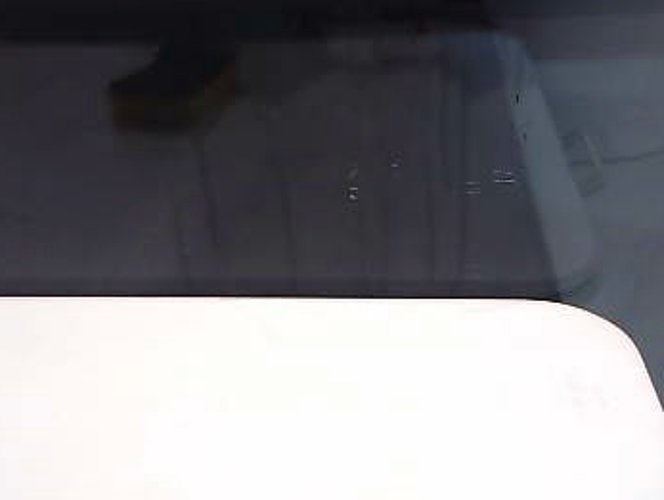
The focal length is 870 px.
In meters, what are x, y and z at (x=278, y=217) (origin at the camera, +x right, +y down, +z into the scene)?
(-0.028, -0.017, 0.456)

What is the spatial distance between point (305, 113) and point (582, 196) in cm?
15.0

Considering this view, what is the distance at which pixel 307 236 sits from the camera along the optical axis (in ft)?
1.516

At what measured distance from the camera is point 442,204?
0.451 meters

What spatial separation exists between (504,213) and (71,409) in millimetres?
235

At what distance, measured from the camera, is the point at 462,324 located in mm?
443

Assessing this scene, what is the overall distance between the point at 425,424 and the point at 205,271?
0.526 feet

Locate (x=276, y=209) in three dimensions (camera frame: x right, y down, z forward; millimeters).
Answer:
(-29, -21, 454)

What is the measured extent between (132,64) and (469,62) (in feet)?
0.521

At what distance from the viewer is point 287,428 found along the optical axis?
0.381 metres

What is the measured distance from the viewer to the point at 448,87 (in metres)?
0.421

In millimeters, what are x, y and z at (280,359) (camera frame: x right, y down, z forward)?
(-25, 54, 424)

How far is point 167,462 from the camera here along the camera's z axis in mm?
364

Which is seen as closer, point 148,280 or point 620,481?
point 620,481

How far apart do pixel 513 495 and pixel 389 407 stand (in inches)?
2.83

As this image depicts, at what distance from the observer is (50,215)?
1.512ft

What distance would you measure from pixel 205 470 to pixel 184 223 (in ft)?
0.486

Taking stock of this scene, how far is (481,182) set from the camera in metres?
0.446

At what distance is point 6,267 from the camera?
1.575ft
